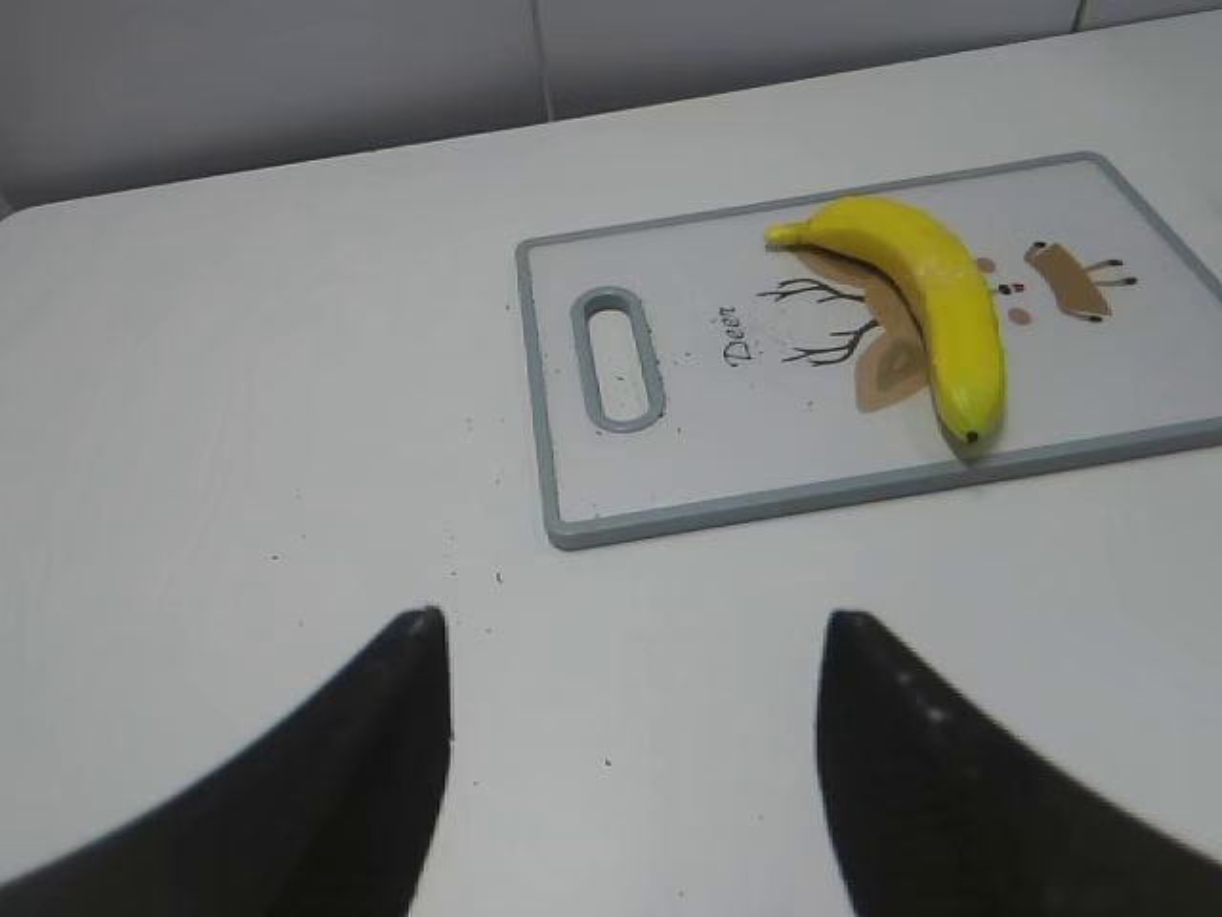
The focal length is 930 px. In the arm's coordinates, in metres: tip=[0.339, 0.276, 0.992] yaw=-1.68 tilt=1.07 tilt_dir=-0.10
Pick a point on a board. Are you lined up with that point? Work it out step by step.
Board: at (575, 461)
Where the gripper would land if it went straight down: below the image
Error right in the image ≈ -0.027 m
Error up in the image ≈ 0.222 m
Image right, in the arm's axes = (cos(yaw), sin(yaw)) = (cos(-1.68), sin(-1.68)) = (-0.109, -0.994)
Image up, in the arm's axes = (-sin(yaw), cos(yaw)) = (0.994, -0.109)
Move = error right · image right + error up · image up = -0.027 · (-0.109, -0.994) + 0.222 · (0.994, -0.109) = (0.224, 0.003) m
Target = tip + move = (0.339, 0.276) + (0.224, 0.003) = (0.563, 0.279) m
Length of the move = √(0.224² + 0.003²) = 0.224 m
Lined up (within 0.02 m)? 0.224 ≥ 0.02, so no
